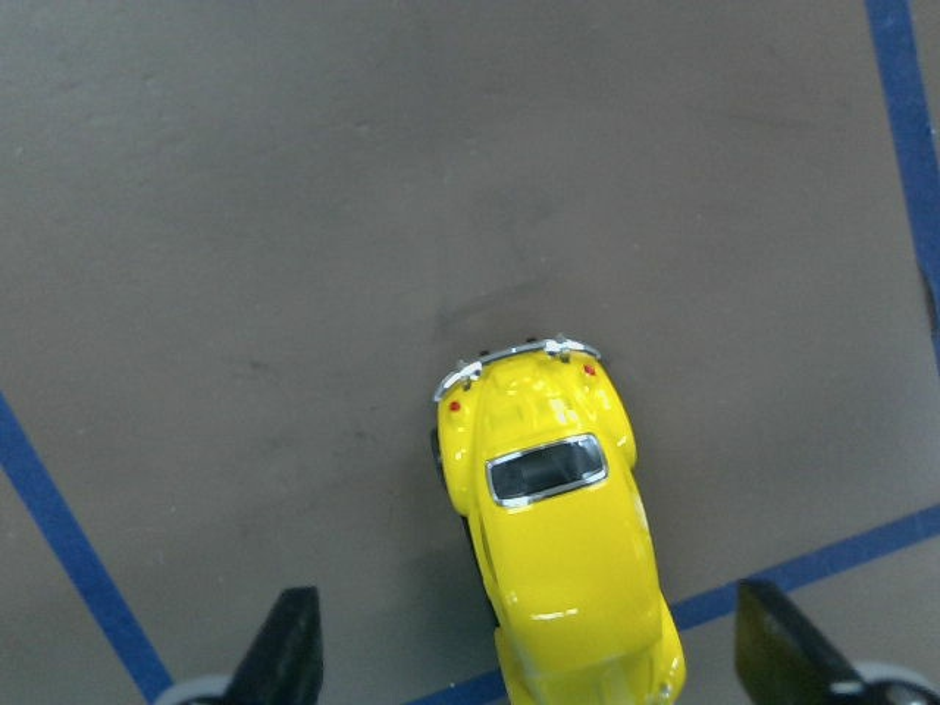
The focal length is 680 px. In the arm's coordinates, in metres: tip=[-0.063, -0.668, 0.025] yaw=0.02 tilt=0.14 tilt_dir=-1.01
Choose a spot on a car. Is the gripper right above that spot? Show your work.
Car: pixel (533, 444)
Where the gripper would land: (524, 603)
Gap right in the image ≈ 0.002 m
Gap up in the image ≈ 0.040 m
Image right, in the arm's axes = (cos(yaw), sin(yaw)) = (cos(0.02), sin(0.02)) = (1.000, 0.020)
Image up, in the arm's axes = (-sin(yaw), cos(yaw)) = (-0.020, 1.000)
Move = gap right · image right + gap up · image up = 0.002 · (1.000, 0.020) + 0.040 · (-0.020, 1.000) = (0.001, 0.040) m
Target = tip + move = (-0.063, -0.668) + (0.001, 0.040) = (-0.062, -0.628) m
Length of the move = √(0.001² + 0.040²) = 0.040 m
Lined up (within 0.02 m)? 0.040 ≥ 0.02, so no
